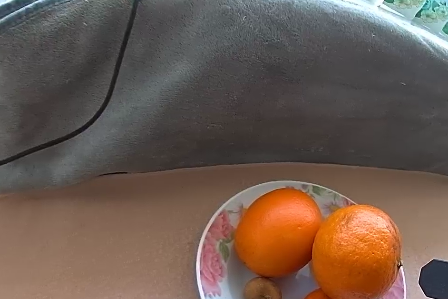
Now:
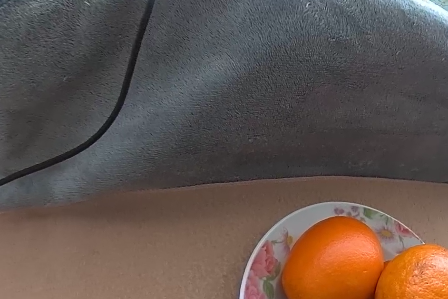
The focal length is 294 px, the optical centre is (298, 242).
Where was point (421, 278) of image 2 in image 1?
[346, 227]
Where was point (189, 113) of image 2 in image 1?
[159, 106]
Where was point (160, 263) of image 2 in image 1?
[136, 232]
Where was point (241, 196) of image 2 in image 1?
[207, 179]
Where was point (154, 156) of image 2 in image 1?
[134, 141]
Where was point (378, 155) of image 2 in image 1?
[327, 142]
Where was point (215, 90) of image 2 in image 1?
[178, 87]
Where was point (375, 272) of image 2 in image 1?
[311, 229]
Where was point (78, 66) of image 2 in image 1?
[77, 71]
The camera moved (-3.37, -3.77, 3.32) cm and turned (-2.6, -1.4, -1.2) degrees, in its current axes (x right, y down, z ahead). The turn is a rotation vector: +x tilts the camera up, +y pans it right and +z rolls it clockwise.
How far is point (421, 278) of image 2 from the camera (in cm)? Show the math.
Same point in image 1: (346, 227)
Lens distortion: too large to triangulate
Estimated depth ≈ 15.2 cm
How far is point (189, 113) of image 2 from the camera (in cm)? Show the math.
Same point in image 1: (159, 106)
Lens distortion: too large to triangulate
Estimated depth ≈ 14.6 cm
